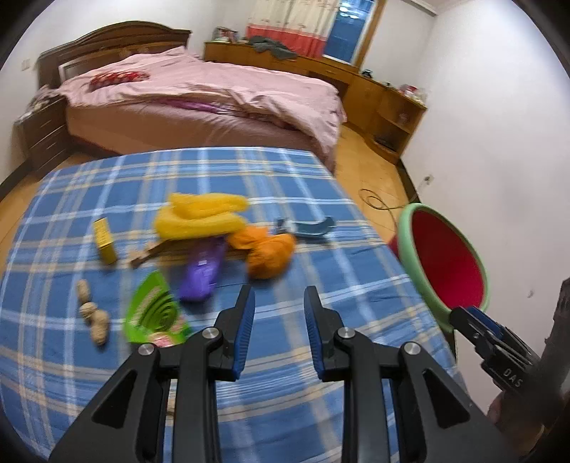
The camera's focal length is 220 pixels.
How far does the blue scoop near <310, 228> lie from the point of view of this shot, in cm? 26.5
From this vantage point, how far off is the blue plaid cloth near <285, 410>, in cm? 13.3
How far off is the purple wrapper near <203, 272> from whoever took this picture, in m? 0.178
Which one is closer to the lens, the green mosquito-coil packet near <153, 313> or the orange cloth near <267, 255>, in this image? green mosquito-coil packet
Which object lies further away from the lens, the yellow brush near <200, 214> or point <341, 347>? yellow brush near <200, 214>
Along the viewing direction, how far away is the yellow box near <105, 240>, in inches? 6.4
